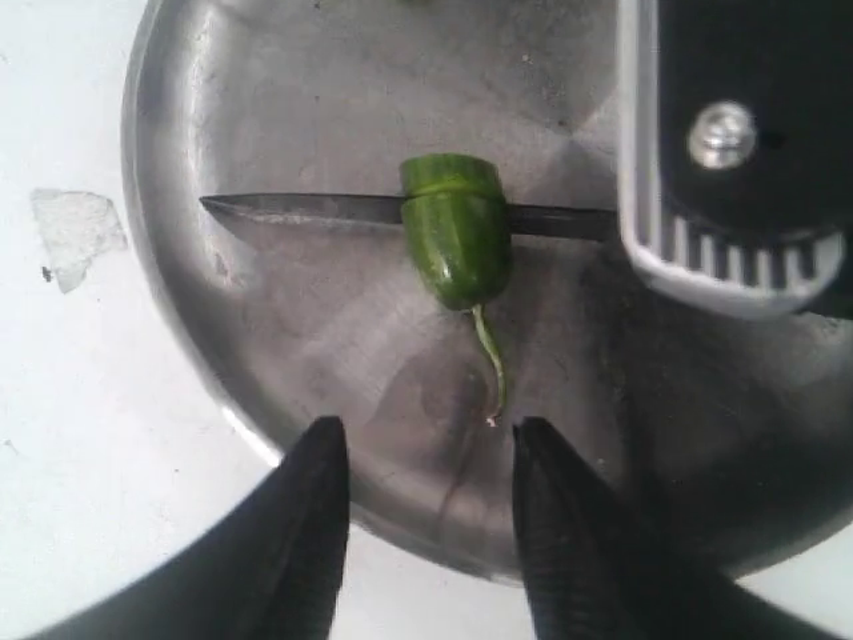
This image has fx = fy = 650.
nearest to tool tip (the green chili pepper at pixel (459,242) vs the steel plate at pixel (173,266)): the green chili pepper
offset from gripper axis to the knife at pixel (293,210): 40 mm to the left, 27 mm up
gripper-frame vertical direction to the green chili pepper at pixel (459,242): up
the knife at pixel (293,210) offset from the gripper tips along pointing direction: 86 mm
